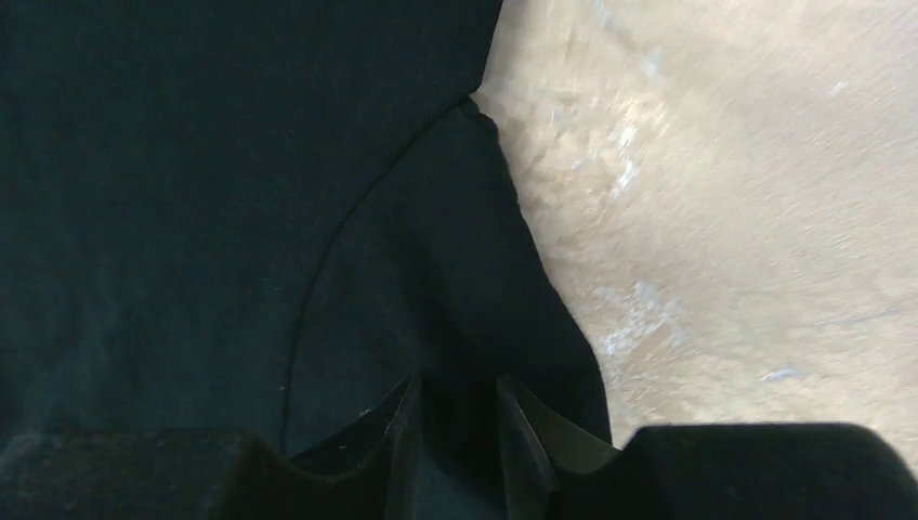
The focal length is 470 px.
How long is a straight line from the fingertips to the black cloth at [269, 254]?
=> Estimated at 7.4 centimeters.
